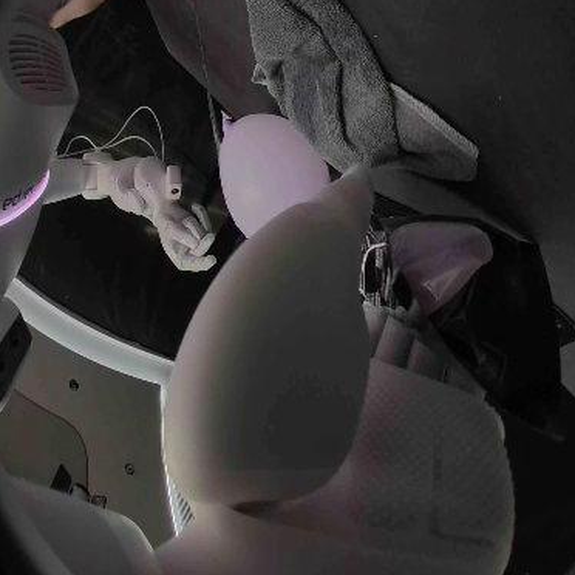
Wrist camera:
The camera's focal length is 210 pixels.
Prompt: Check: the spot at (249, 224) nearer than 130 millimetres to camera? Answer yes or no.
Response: No

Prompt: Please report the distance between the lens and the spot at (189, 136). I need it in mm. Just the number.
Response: 1007

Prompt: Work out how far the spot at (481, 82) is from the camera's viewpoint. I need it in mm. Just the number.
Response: 47

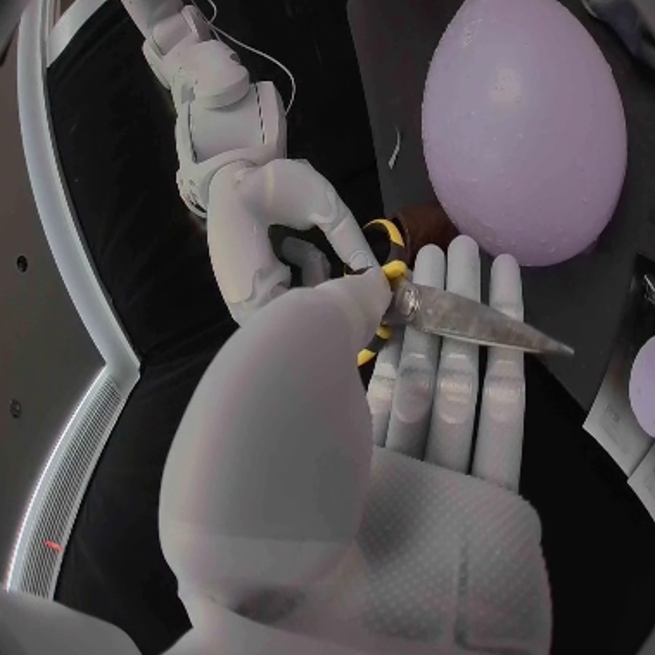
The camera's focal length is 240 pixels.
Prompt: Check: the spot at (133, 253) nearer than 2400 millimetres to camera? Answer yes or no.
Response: Yes

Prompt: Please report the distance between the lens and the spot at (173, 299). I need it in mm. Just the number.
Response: 1249

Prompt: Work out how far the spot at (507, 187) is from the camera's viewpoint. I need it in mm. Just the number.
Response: 102

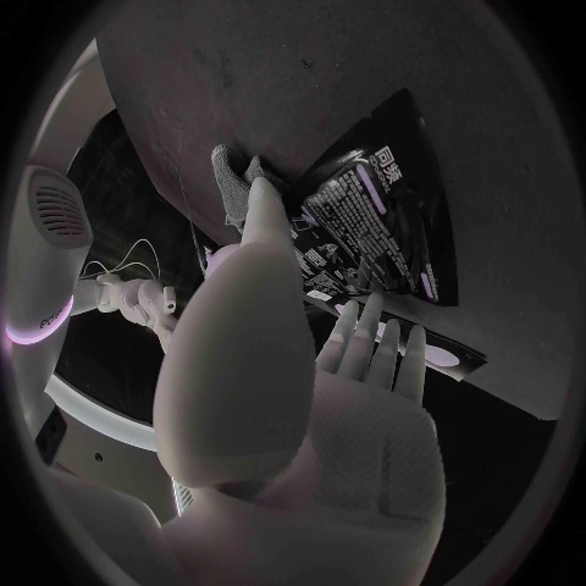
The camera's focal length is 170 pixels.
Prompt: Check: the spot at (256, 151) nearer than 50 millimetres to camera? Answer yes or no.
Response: No

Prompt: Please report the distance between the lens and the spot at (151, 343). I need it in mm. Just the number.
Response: 1063

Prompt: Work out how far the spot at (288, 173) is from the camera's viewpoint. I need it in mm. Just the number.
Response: 115

